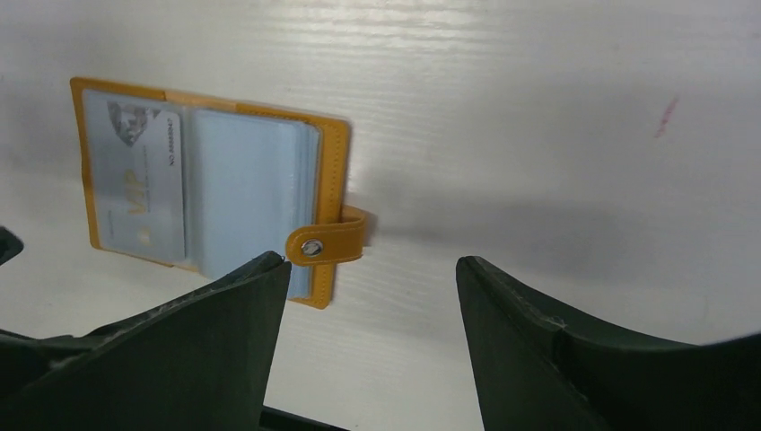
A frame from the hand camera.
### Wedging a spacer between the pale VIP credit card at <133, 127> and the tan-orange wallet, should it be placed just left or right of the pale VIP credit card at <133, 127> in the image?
Right.

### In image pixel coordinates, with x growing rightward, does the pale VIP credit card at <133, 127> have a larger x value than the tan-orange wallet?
No.

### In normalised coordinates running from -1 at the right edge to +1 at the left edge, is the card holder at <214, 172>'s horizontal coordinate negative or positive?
Positive.

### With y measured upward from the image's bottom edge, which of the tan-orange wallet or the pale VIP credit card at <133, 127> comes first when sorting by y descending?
The pale VIP credit card.

